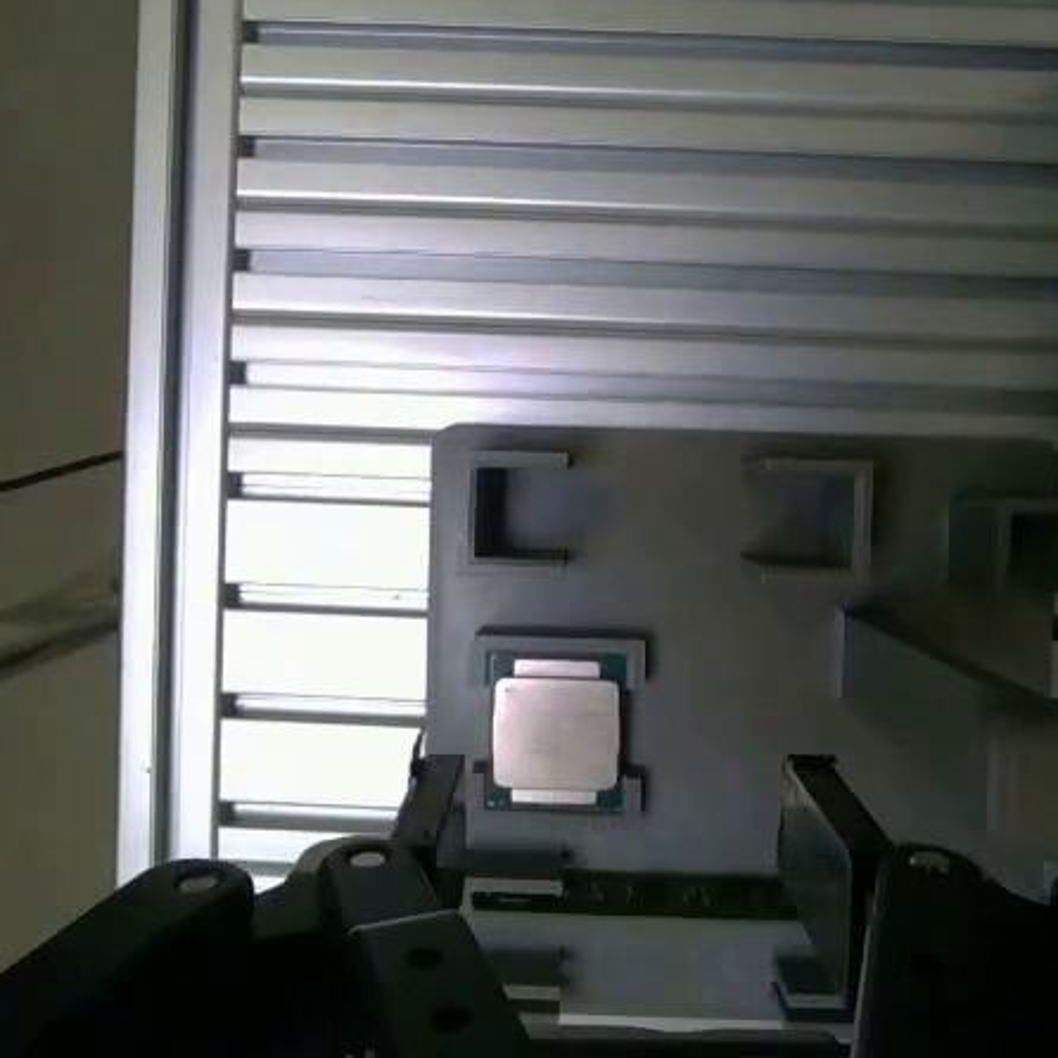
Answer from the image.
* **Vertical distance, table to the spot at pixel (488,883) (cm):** 2.8
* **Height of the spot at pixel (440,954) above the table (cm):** 24.3
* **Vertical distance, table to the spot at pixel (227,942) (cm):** 23.5
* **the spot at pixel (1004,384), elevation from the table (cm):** 0.0
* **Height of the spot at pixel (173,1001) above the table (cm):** 24.3
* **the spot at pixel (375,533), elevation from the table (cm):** 0.0
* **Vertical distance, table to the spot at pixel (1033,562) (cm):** 2.4
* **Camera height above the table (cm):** 33.1
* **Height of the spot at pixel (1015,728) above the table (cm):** 14.1
